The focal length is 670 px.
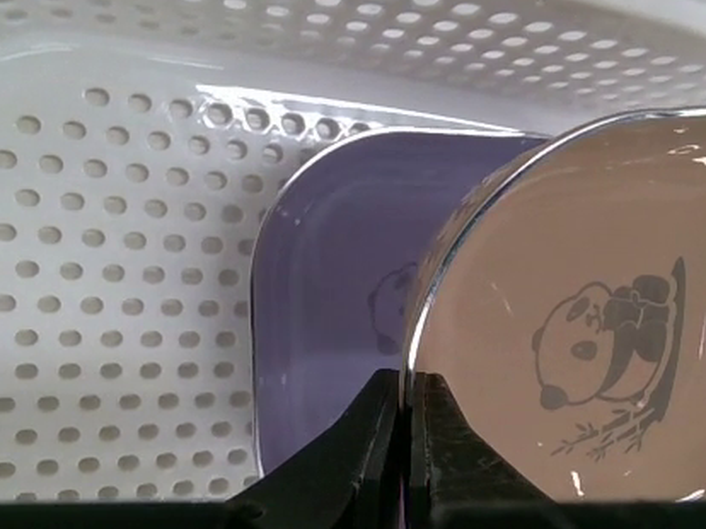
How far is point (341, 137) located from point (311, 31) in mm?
42

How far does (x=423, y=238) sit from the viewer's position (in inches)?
9.64

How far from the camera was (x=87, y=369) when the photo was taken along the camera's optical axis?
22.1cm

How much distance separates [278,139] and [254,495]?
164 millimetres

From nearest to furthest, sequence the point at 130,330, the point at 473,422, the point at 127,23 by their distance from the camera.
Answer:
the point at 473,422, the point at 127,23, the point at 130,330

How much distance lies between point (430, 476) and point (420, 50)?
6.20 inches

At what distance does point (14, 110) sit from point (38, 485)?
4.54 inches

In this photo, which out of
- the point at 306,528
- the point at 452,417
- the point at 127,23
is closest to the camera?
the point at 306,528

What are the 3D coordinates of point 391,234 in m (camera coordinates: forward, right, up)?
(0.242, 0.014, 0.010)

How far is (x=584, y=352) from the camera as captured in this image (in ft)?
0.547

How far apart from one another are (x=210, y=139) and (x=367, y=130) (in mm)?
53

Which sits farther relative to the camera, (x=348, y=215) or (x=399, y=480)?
(x=348, y=215)

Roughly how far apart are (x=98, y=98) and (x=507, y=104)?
0.455 ft

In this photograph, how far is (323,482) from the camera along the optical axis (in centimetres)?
8.5

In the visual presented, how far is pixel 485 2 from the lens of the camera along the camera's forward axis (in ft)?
0.568

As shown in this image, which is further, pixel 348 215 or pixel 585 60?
pixel 348 215

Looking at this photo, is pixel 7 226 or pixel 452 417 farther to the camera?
pixel 7 226

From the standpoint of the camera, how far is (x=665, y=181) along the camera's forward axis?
0.160 meters

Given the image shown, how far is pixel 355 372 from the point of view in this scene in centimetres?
24.3

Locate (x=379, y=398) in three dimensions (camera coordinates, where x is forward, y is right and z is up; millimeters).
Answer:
(122, 5, -25)

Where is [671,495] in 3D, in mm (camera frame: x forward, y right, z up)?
(182, 93, -68)

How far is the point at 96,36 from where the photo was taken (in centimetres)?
20.6

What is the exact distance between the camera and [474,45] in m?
0.202
